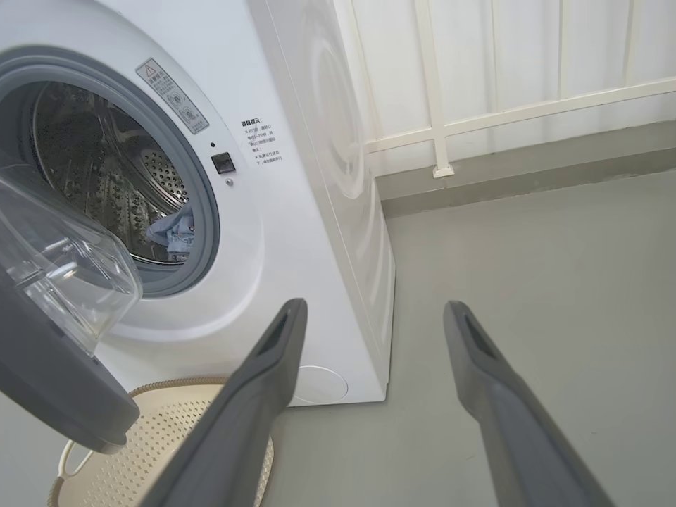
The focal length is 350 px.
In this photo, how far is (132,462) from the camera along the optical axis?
58.8 cm

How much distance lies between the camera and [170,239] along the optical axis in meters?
0.56

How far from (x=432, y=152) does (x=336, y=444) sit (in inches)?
35.02

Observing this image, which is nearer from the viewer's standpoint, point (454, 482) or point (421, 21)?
point (454, 482)

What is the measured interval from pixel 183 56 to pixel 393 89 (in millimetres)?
826

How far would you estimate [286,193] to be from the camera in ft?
1.26

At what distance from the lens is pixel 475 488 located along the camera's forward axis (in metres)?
0.44

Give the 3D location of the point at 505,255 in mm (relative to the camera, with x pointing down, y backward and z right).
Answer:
(6, -789, 396)

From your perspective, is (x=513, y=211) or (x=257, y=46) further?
(x=513, y=211)

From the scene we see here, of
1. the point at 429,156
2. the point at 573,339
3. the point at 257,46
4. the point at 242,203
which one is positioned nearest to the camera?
the point at 257,46

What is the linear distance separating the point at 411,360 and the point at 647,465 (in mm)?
365

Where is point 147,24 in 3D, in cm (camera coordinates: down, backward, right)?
(-20.5, -31.1, -17.1)

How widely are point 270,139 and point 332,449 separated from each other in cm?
48.2

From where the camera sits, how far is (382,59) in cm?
98.6

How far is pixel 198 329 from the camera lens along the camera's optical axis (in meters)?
0.54

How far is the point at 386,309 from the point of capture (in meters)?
0.68

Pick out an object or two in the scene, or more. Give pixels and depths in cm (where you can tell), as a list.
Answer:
- white railing [547,105]: 96.0 cm
- clothes [176,232]: 56.1 cm
- door [20,346]

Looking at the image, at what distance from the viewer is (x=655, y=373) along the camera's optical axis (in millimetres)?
477
